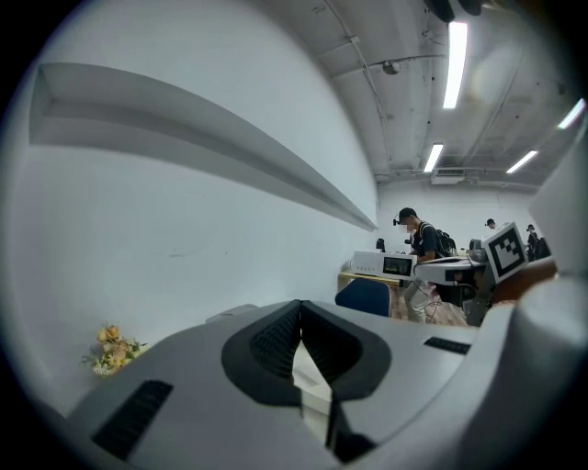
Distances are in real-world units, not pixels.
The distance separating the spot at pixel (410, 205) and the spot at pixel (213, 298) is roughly 500 cm.
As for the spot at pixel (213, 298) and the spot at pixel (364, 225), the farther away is the spot at pixel (364, 225).
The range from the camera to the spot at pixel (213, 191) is 44 cm.
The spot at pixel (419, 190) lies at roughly 329 cm from the camera.
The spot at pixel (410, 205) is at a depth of 346 cm.
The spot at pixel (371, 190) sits 273 cm from the camera.
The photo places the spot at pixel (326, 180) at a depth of 81 cm.
